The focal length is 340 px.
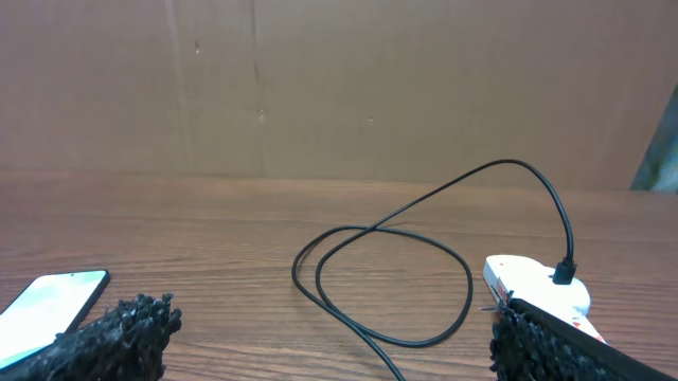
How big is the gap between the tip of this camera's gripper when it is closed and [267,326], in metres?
0.252

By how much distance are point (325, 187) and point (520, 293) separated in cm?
36.1

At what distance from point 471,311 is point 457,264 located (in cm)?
7.6

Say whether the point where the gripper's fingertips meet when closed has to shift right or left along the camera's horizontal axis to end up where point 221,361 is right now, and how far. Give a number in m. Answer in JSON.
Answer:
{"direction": "left", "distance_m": 0.095}

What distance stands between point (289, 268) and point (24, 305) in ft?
0.849

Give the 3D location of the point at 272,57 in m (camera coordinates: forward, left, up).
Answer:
(0.556, 0.102, 0.213)

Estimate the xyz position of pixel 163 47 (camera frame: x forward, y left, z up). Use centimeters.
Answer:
(56.2, 28.4, 23.4)

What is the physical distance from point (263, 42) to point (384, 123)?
0.236 metres

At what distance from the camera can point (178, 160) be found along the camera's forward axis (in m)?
0.641

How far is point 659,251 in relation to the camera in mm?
433

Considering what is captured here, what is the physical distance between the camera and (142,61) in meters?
0.574

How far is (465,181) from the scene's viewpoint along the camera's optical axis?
61.4 centimetres

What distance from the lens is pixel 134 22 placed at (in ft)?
1.806

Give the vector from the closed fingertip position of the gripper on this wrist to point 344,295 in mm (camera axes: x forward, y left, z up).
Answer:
(263, -10, -77)

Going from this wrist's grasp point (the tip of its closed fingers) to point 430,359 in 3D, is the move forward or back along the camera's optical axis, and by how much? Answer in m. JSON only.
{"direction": "forward", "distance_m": 0.194}

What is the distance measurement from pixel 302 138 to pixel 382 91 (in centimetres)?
15.9

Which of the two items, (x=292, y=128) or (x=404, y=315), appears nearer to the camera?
(x=404, y=315)

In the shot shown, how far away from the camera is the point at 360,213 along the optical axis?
51.4cm

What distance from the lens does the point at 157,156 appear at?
2.103 ft

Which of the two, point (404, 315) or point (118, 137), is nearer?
point (404, 315)

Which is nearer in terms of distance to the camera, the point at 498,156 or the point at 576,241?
the point at 576,241

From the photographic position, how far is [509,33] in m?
0.514

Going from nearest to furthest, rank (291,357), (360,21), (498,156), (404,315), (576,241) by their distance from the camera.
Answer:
(291,357)
(404,315)
(576,241)
(360,21)
(498,156)

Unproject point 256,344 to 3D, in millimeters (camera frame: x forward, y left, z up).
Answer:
(302, 70, -137)

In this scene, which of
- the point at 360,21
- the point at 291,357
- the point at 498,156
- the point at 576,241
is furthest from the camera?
the point at 498,156

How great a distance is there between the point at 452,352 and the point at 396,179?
1.202ft

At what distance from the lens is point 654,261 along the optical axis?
414mm
